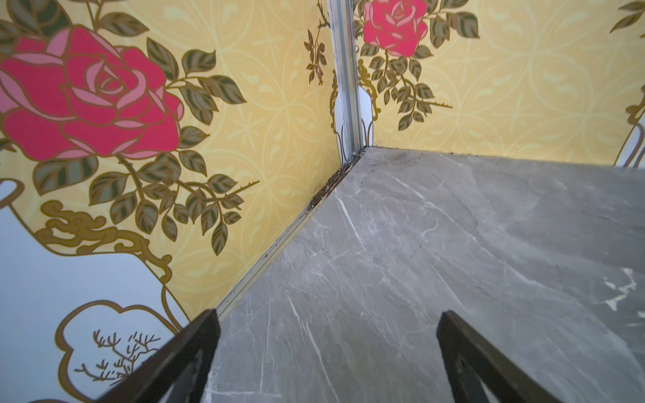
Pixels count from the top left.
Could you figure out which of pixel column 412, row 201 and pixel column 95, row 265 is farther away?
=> pixel column 412, row 201
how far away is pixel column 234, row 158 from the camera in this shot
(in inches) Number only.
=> 12
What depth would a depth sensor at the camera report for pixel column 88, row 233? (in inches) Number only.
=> 8
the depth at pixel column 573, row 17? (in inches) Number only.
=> 13
